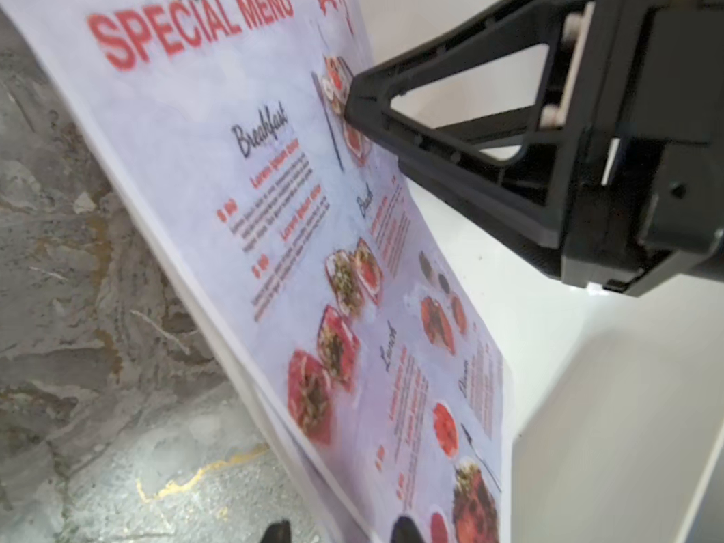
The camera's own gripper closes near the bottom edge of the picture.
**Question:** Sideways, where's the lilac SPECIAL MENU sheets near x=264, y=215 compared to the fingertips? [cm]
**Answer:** 1.7 to the left

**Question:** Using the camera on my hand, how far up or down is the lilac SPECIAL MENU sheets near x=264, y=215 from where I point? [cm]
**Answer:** 5.3 up

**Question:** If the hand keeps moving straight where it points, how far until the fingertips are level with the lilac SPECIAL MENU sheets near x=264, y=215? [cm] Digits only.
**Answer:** 3.6

